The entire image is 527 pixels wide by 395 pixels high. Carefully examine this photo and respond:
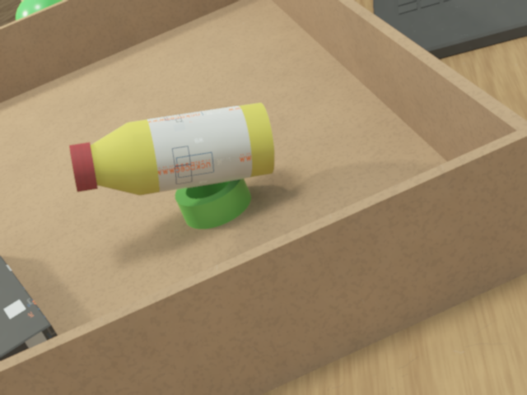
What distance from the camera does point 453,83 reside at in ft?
1.544

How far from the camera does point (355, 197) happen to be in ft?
1.790

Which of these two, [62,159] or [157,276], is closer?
[157,276]

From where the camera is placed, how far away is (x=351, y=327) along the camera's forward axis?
42.7 centimetres

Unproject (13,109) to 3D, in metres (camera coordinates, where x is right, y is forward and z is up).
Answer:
(-0.258, 0.903, 0.091)

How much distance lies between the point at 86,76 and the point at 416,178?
0.579 m

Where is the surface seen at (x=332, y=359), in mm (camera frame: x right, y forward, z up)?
(34, 433, -80)

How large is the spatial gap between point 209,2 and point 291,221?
46.3cm

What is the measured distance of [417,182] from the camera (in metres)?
0.403

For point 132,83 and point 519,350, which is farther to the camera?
point 132,83

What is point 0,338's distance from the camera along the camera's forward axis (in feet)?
1.551

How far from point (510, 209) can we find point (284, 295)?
117mm

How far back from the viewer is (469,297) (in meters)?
0.438

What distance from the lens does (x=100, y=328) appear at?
392mm

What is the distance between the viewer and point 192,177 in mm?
547

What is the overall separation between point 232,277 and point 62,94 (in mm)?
548

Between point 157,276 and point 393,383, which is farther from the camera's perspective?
point 157,276

